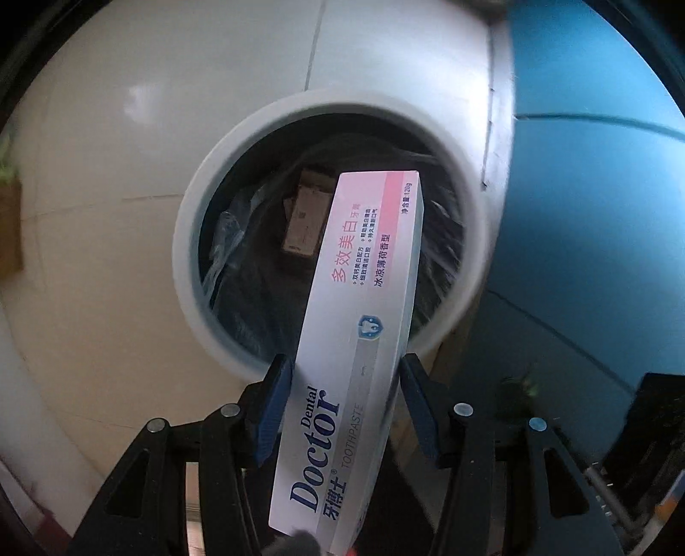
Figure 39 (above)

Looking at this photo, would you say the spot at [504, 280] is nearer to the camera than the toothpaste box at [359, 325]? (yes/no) no
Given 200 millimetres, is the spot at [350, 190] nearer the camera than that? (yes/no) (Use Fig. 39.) yes
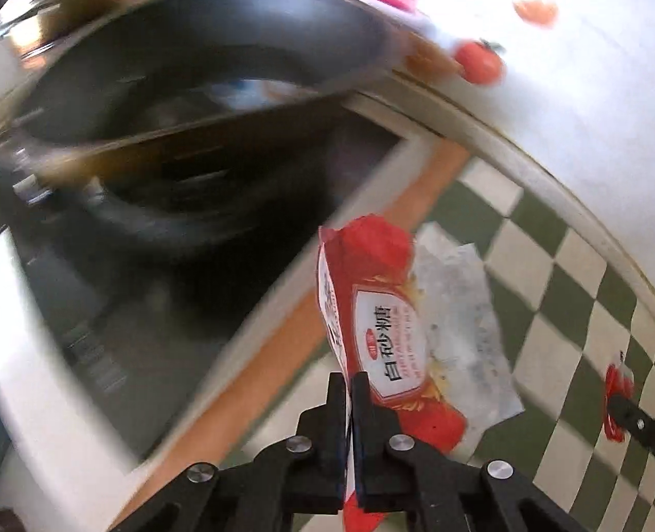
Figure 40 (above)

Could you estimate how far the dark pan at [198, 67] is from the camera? approx. 292 millimetres
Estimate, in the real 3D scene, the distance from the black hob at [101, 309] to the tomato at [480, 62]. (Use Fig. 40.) approx. 438 millimetres
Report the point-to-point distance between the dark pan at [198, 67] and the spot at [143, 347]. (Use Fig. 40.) approx. 305 millimetres
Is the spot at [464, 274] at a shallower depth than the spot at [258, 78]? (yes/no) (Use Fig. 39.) yes
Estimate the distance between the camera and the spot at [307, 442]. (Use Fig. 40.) approx. 76 millimetres
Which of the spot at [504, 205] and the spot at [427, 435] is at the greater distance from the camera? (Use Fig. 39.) the spot at [504, 205]
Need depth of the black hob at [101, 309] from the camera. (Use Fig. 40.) approx. 221 millimetres
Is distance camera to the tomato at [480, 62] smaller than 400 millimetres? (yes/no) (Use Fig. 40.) yes
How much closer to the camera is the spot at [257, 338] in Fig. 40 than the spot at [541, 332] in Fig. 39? 112 millimetres
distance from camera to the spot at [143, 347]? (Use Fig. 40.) approx. 212 millimetres
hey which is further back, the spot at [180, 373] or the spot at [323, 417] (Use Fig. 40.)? the spot at [180, 373]
